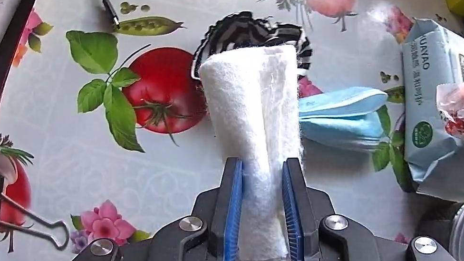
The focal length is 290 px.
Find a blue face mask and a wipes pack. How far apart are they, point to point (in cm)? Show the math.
Blue face mask: pixel (341, 118), depth ≈ 21.6 cm
Wipes pack: pixel (441, 160), depth ≈ 20.8 cm
Offset across the image ≈ 10.0 cm
Depth offset = 21.6 − 20.8 = 0.8 cm
Distance = √(offset across the image² + depth offset²) = √(10.0² + 0.8²) = 10.0 cm
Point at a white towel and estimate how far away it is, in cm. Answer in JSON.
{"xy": [249, 85], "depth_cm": 12.8}
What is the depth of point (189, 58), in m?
0.223
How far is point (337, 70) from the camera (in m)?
0.259
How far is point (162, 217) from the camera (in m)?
0.182
